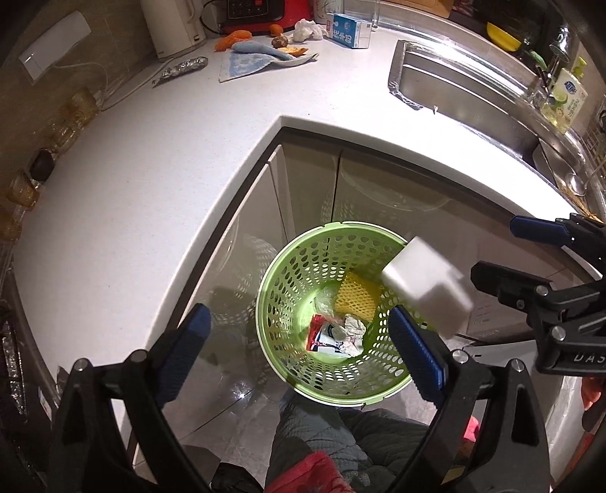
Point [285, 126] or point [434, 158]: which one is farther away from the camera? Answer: point [285, 126]
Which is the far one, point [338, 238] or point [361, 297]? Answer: point [361, 297]
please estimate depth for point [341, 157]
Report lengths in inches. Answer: 10.9 in
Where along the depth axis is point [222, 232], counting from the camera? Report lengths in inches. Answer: 9.4 in
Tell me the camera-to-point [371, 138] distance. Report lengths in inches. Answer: 8.6 in
